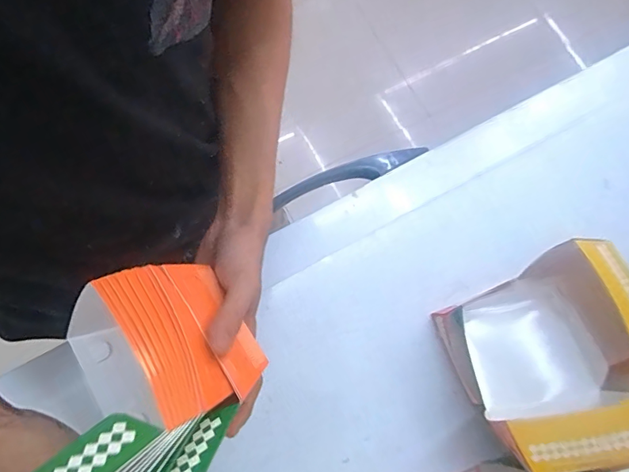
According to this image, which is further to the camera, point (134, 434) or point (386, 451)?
point (386, 451)

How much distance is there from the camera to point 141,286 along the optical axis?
0.974 feet

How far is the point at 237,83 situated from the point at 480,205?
14.51 inches

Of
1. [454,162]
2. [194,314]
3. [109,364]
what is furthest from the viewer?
[454,162]

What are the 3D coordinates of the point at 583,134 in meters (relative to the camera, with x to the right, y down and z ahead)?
(0.373, -0.141, 0.664)

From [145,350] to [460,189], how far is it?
469 mm

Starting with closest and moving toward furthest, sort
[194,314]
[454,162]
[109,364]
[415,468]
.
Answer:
1. [194,314]
2. [109,364]
3. [415,468]
4. [454,162]

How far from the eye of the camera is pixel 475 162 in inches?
24.51

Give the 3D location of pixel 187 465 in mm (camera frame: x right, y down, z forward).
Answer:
(-76, 138, 267)

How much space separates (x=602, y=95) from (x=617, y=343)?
37.5 cm

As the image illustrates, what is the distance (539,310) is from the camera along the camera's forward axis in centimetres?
52.8

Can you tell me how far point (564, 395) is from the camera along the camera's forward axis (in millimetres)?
484

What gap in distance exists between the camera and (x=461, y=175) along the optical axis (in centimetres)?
62.0

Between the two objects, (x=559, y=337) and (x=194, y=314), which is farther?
(x=559, y=337)

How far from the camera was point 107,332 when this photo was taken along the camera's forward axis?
1.190 ft

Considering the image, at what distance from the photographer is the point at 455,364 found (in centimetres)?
51.8

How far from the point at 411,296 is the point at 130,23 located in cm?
41.7

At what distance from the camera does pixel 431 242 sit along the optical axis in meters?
0.589

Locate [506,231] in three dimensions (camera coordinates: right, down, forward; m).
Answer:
(0.242, -0.005, 0.598)

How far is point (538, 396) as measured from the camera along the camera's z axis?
0.491m

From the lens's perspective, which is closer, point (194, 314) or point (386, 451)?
point (194, 314)

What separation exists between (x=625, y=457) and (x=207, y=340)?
330mm

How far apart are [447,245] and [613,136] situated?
29.6 centimetres
